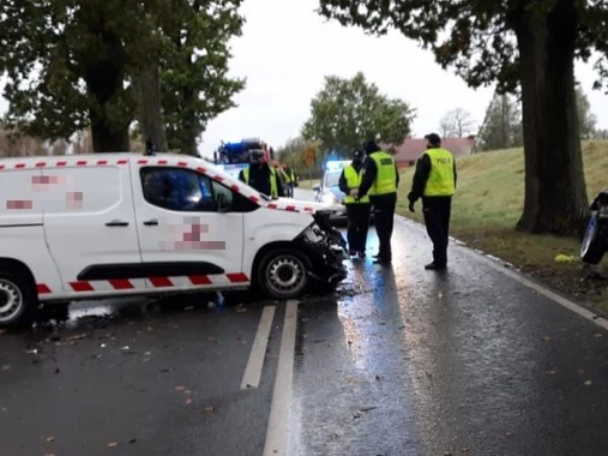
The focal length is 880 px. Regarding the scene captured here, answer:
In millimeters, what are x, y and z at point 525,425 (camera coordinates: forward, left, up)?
(5401, -1387, -1239)

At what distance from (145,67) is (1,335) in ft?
43.9

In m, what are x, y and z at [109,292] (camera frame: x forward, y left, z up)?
(10.80, 2.27, -0.76)

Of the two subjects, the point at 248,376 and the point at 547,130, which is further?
the point at 547,130

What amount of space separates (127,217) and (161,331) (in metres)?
1.67

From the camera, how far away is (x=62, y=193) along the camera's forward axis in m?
10.7

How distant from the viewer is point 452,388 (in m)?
6.39

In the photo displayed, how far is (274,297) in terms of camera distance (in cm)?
1115

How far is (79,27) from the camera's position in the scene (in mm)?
21142

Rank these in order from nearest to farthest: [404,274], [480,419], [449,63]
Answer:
1. [480,419]
2. [404,274]
3. [449,63]

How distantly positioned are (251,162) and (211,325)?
5.71 metres

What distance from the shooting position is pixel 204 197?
10.9 m

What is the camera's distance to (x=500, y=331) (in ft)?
27.1

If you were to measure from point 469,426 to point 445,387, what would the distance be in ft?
3.17

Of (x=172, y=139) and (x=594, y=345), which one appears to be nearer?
(x=594, y=345)

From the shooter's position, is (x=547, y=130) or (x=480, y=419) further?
(x=547, y=130)

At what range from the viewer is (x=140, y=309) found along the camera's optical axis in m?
11.5

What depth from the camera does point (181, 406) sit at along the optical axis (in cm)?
653

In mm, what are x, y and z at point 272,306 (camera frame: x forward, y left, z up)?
(10679, 359, -941)

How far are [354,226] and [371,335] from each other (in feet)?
20.6

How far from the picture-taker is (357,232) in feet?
48.3

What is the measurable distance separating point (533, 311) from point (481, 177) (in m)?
34.7

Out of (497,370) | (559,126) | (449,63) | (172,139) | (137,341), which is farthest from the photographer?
(172,139)
